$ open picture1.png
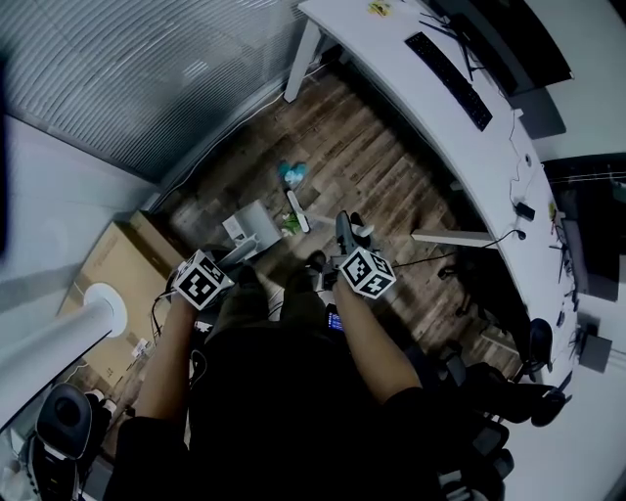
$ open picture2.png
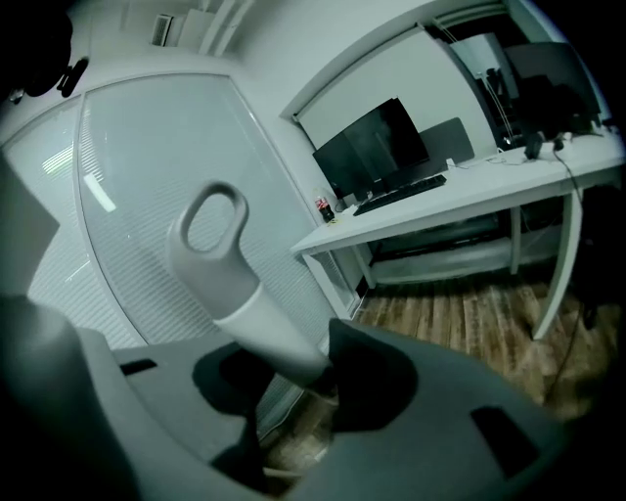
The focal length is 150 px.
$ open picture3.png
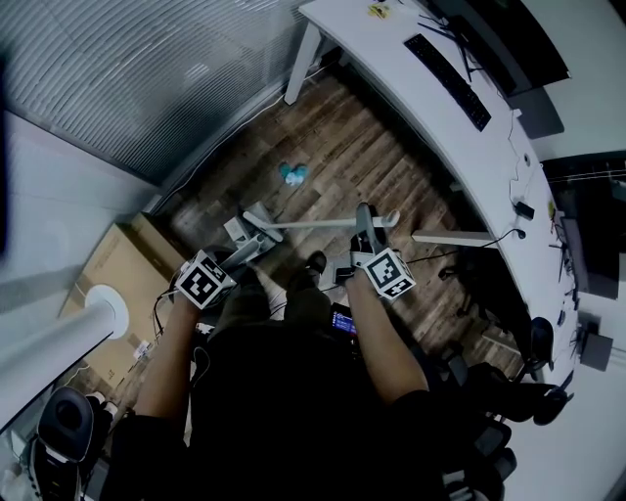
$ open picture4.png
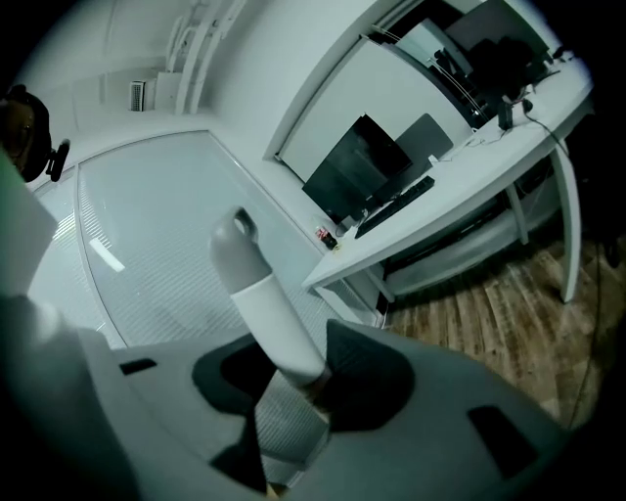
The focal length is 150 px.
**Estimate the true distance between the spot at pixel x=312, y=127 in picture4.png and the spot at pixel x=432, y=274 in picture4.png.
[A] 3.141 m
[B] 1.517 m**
B

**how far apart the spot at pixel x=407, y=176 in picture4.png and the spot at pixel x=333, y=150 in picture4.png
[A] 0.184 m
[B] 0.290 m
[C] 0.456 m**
C

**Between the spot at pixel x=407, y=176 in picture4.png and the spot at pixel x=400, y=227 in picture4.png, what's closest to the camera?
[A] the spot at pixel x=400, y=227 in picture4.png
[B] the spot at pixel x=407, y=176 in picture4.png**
A

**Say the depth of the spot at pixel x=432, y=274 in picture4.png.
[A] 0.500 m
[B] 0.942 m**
B

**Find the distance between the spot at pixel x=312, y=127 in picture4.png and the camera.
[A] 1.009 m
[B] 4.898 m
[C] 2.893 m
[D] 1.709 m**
A

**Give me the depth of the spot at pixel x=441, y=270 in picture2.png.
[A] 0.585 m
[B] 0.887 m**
B

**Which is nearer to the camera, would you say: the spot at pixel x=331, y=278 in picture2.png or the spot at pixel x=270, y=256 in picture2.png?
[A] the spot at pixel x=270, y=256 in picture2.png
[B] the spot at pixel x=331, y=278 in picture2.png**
A

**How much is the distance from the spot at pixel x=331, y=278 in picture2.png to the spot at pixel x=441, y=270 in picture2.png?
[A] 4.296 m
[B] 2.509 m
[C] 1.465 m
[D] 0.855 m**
D

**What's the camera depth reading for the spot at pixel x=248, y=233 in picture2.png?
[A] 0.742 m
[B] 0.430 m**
A

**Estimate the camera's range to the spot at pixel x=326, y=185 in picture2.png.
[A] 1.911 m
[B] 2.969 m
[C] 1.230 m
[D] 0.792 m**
C

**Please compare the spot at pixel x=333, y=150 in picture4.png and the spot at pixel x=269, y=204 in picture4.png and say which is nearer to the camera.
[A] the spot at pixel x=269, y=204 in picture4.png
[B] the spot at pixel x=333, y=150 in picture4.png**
B

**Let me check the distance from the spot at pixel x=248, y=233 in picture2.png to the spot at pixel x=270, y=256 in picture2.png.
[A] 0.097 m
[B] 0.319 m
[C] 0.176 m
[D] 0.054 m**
C

